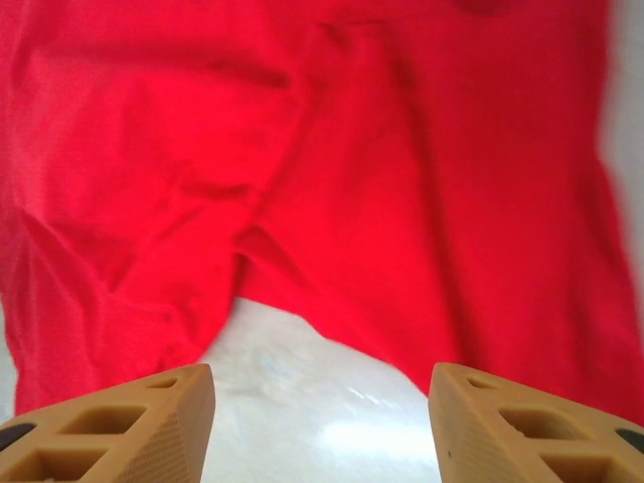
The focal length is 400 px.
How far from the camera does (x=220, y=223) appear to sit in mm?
250

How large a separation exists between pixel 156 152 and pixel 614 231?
0.255m

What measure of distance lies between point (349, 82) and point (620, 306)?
0.153 meters

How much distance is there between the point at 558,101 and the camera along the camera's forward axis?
15.6 centimetres

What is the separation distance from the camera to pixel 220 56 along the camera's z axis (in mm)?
244

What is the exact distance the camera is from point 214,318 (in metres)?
0.259

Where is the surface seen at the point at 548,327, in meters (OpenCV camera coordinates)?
(0.094, 0.036, 0.162)

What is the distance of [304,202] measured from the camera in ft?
0.721

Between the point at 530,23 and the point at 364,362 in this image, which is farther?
the point at 364,362

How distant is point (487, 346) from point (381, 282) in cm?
5.6

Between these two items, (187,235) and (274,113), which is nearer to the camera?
(274,113)

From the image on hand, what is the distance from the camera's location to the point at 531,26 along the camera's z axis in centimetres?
15.6

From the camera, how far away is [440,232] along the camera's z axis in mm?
181

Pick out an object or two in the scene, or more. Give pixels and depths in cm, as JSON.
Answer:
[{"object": "t-shirt", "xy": [332, 172], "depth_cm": 20.9}]

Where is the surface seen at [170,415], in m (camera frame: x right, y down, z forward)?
(-0.026, 0.031, 0.070)

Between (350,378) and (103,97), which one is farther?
(103,97)

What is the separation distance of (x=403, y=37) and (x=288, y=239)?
0.380 ft

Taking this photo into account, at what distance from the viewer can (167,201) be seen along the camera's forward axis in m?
0.271
